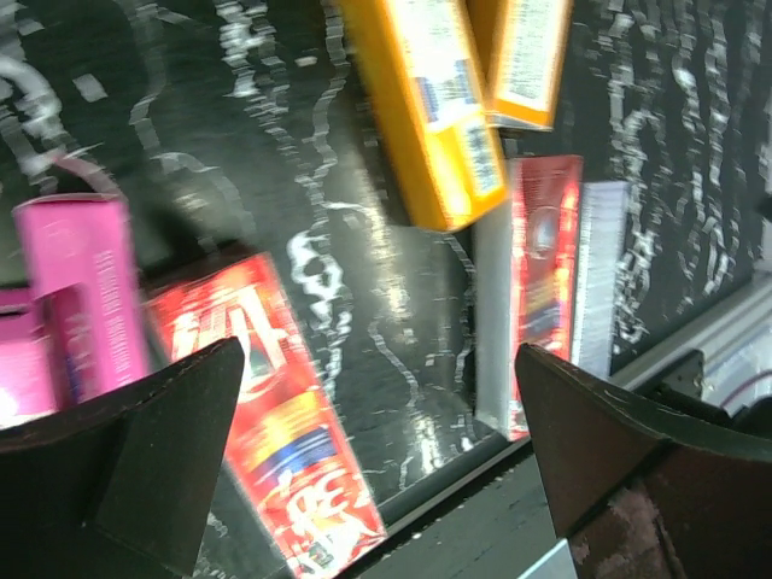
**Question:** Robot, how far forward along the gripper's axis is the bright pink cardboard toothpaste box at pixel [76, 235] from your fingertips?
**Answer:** 2 inches

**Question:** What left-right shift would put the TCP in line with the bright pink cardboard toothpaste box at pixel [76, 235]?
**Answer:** 5 inches left

